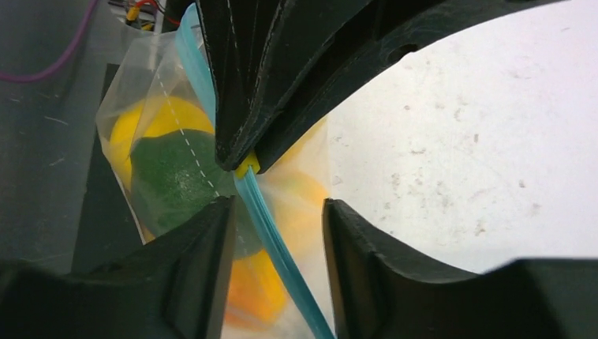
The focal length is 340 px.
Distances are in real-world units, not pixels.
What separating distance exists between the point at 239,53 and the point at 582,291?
105mm

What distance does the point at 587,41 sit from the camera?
1.816 feet

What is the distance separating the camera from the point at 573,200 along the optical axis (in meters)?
0.504

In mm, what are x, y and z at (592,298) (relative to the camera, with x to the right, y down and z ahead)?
(28, 12, 33)

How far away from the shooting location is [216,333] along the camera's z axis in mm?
114

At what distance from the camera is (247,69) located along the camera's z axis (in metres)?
0.113

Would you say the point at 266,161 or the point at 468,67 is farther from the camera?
the point at 468,67

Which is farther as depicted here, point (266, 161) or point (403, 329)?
point (266, 161)

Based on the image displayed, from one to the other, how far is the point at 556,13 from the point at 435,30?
2.048 feet

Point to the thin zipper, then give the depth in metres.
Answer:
[282,263], 0.136 metres

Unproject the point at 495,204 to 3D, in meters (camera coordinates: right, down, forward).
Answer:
(0.268, 0.047, 0.474)

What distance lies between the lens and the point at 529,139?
0.502 m

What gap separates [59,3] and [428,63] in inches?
18.56

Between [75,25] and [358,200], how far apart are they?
0.392m

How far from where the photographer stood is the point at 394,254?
0.086 metres

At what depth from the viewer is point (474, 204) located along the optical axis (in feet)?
1.529

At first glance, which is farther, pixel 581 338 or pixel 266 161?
pixel 266 161

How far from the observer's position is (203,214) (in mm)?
118
